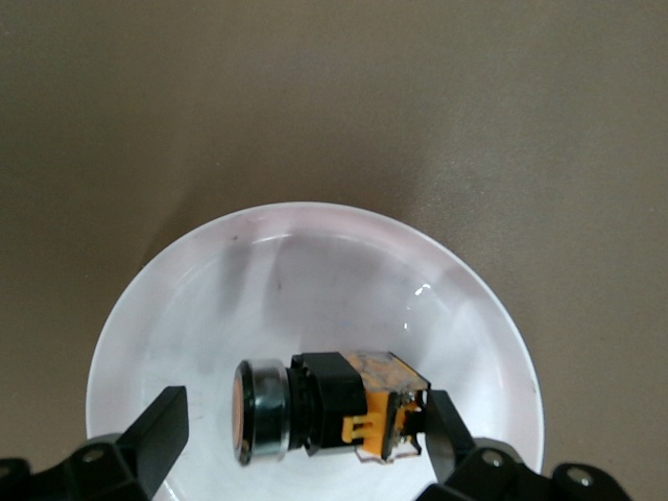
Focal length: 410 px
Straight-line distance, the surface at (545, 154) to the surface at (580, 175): 1.7 cm.
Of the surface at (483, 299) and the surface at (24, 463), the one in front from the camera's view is the surface at (24, 463).
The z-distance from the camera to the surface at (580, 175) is 16.5 cm.
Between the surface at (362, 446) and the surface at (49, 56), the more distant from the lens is the surface at (49, 56).
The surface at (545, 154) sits 16.5 cm from the camera.
